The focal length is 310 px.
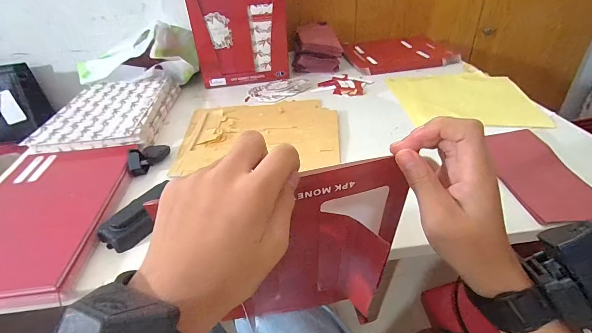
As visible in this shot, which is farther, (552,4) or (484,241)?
(552,4)

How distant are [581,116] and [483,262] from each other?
4.638ft

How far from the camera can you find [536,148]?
45.4 centimetres

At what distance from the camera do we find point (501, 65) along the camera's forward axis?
107.5 cm

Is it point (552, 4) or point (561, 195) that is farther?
point (552, 4)

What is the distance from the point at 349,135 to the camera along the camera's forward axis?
52.6cm

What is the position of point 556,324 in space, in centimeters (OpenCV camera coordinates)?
(16.4, 10.0, 19.5)

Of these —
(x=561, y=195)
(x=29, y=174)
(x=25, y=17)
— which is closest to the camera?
(x=561, y=195)

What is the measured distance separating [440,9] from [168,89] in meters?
0.810

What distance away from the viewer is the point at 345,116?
581 millimetres

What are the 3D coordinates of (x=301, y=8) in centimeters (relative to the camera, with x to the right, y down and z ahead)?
(1.5, -44.4, 87.0)

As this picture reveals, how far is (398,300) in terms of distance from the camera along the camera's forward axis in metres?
0.813

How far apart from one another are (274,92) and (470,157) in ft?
1.730

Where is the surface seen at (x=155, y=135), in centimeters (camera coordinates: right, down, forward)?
(-25.7, -5.7, 56.8)

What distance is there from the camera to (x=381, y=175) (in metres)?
0.230

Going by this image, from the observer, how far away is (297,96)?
0.661m

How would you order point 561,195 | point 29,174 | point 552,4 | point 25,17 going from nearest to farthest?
point 561,195
point 29,174
point 25,17
point 552,4

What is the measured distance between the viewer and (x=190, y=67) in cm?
68.6

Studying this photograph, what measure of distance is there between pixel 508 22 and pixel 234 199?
1.194m

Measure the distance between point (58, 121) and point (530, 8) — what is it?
129.4 cm

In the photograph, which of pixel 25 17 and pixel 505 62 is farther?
pixel 505 62

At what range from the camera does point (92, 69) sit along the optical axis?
26.44 inches

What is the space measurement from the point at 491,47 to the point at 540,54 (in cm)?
17.6
